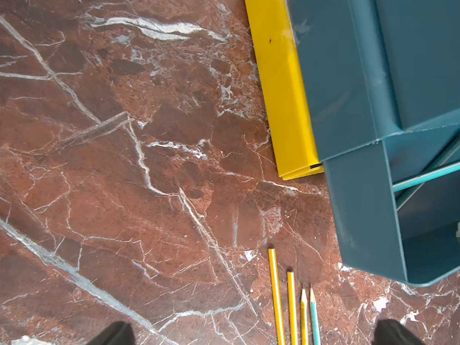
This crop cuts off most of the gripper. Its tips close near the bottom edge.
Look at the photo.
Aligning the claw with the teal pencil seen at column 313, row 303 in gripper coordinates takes 6.4cm right and 13.4cm down.
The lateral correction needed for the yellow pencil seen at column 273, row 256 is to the right.
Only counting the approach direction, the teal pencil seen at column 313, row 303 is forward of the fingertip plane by 12.7cm.
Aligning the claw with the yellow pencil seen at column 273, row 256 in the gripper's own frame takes 2.1cm right and 8.6cm down.
